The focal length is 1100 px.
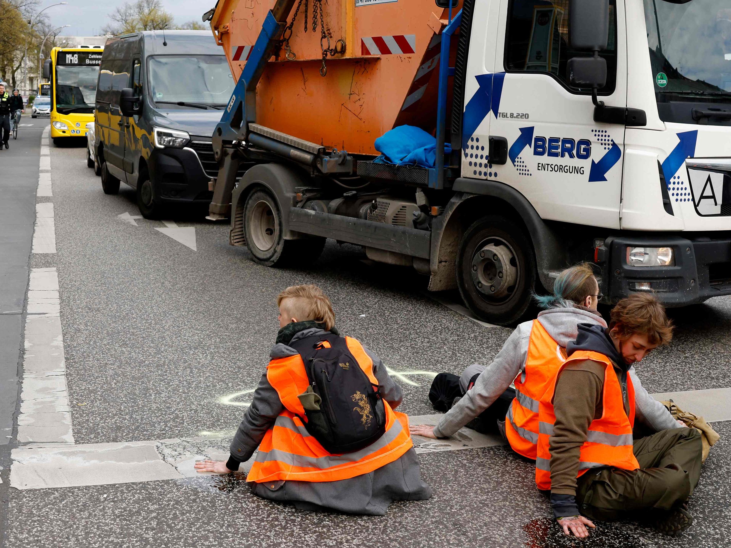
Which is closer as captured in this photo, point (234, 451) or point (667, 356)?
point (234, 451)

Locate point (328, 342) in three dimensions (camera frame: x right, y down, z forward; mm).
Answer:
(-150, 273, 4337)

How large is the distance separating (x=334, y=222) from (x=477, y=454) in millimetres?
4639

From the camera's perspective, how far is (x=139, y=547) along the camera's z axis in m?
3.94

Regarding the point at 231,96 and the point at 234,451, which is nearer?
the point at 234,451

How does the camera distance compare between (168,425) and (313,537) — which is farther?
(168,425)

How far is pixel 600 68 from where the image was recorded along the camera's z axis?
271 inches

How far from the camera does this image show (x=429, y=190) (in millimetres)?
8564

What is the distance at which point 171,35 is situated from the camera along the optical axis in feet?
51.9

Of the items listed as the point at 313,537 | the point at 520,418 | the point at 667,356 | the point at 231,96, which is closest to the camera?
the point at 313,537

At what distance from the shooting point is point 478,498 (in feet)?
15.0

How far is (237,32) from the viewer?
11170 millimetres

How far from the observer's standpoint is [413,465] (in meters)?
4.52

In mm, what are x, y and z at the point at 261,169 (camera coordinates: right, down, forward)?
(-1009, -1001, 10584)

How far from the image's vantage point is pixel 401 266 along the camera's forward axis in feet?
32.9

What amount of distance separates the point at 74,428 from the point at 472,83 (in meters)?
4.01

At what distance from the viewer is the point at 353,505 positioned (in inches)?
170

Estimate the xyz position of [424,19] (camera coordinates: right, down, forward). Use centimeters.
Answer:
(43, -190, 836)

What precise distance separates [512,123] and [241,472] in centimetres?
387

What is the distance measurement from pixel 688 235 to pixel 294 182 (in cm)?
408

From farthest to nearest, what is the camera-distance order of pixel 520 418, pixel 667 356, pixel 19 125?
1. pixel 19 125
2. pixel 667 356
3. pixel 520 418

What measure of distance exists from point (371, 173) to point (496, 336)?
1.98 metres

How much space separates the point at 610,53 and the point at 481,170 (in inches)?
52.4
